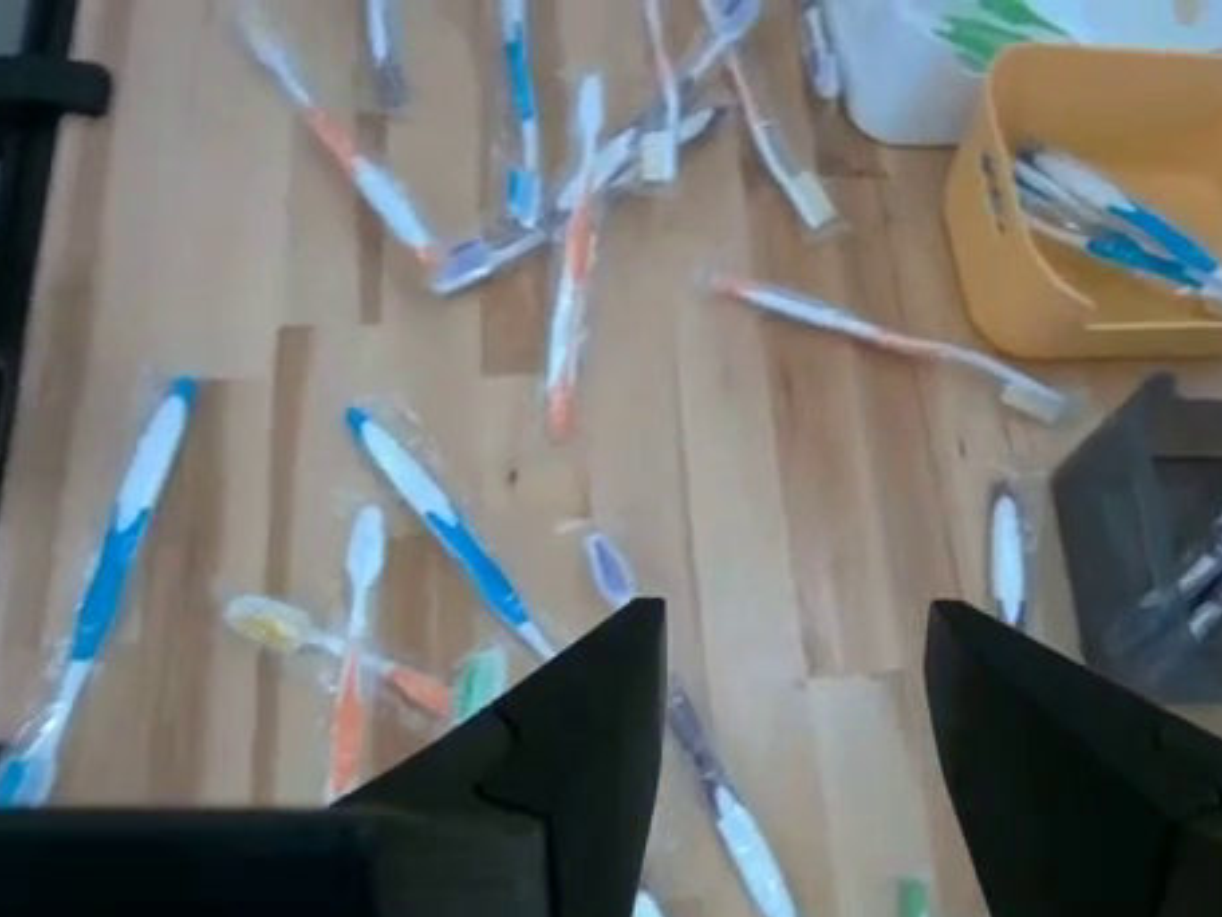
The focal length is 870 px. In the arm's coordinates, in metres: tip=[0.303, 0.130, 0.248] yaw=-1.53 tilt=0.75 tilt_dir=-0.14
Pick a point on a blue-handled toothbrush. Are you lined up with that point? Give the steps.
Blue-handled toothbrush: at (22, 781)
Spot straight below the gripper: (632, 765)
Error right in the picture ≈ -0.214 m
Error up in the picture ≈ -0.009 m
Picture right, in the arm's axes = (cos(yaw), sin(yaw)) = (cos(-1.53), sin(-1.53)) = (0.041, -0.999)
Picture up, in the arm's axes = (-sin(yaw), cos(yaw)) = (0.999, 0.041)
Move = error right · picture right + error up · picture up = -0.214 · (0.041, -0.999) + (-0.009) · (0.999, 0.041) = (-0.018, 0.213) m
Target = tip + move = (0.303, 0.130) + (-0.018, 0.213) = (0.285, 0.343) m
Length of the move = √((-0.018)² + 0.213²) = 0.214 m
Lined up (within 0.02 m)? 0.214 ≥ 0.02, so no
